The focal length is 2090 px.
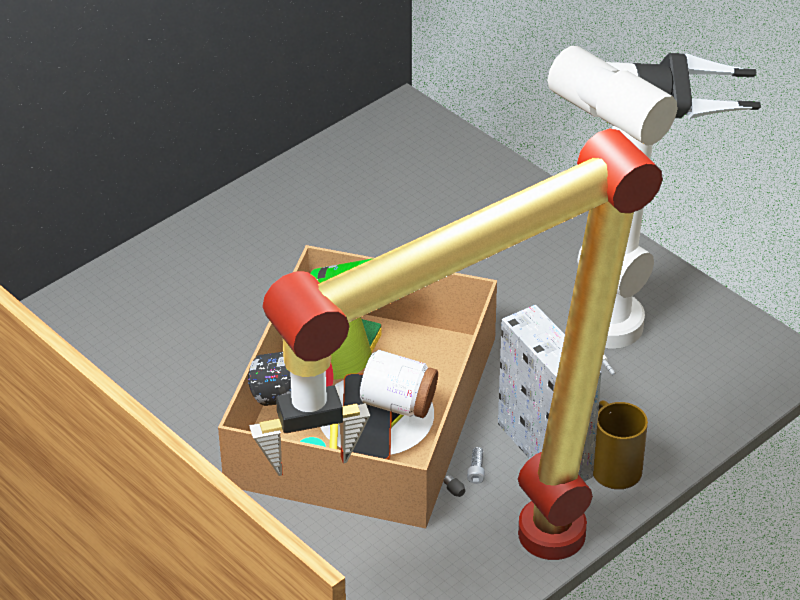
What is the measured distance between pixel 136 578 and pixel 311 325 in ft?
2.229

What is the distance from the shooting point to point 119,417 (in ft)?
8.614

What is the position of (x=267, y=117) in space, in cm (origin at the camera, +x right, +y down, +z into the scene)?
(-22.0, -30.3, 346.1)

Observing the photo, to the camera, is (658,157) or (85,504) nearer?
(85,504)

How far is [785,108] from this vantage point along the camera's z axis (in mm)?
5045

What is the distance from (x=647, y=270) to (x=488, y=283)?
0.238 meters

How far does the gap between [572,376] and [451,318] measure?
0.536m

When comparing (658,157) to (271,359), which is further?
(658,157)

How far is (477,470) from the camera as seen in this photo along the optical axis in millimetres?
2962

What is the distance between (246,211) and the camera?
11.234 feet

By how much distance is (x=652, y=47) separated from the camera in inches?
206.02

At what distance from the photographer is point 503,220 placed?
2.428 m

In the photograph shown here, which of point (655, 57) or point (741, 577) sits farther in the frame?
point (655, 57)

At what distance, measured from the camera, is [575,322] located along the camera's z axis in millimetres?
2629

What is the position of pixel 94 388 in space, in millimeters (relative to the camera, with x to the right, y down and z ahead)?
(-387, 112, 2642)

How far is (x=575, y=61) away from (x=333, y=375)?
0.584 m

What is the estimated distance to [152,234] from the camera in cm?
338.3
